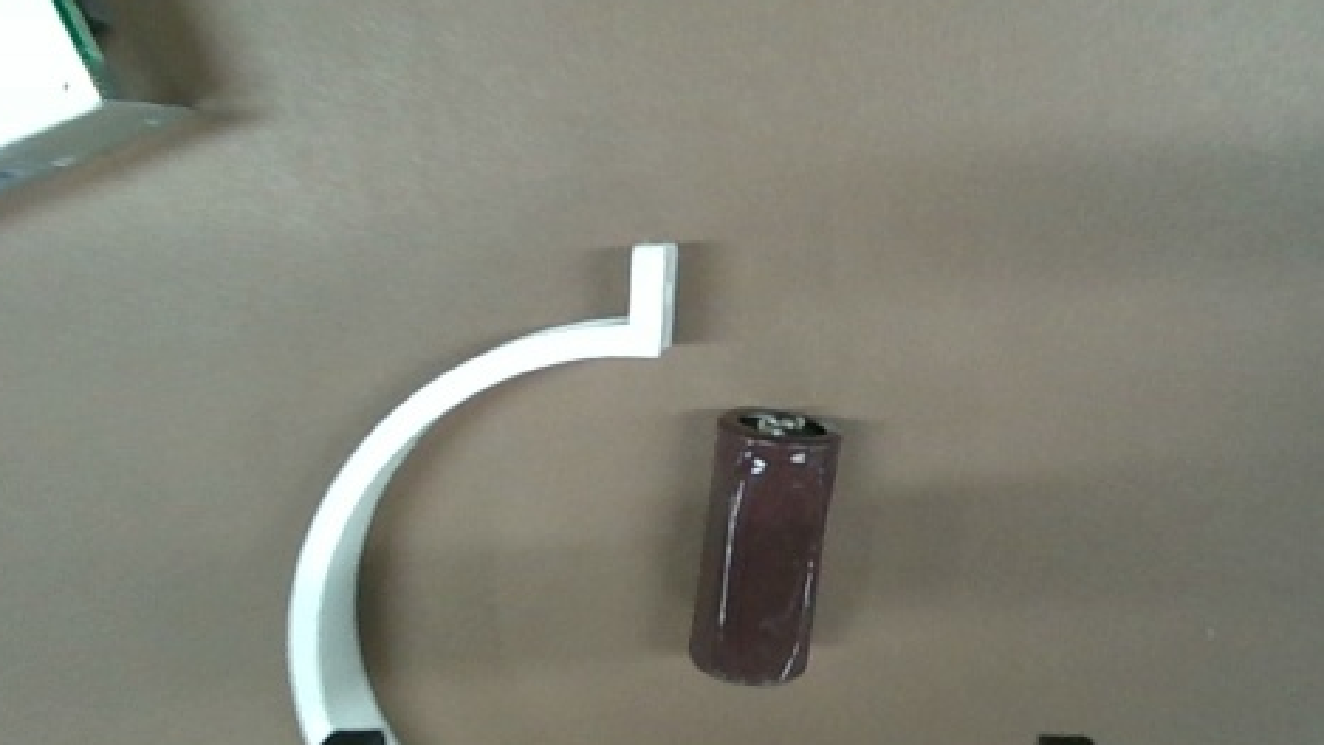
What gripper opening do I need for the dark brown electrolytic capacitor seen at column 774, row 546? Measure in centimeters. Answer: 3 cm
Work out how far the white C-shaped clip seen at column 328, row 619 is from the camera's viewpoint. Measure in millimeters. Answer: 266 mm
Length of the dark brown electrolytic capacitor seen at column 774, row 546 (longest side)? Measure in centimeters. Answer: 7 cm
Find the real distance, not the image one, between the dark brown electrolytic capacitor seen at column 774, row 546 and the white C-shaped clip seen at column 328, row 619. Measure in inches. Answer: 4 in
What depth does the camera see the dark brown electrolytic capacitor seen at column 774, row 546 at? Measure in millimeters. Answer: 254 mm
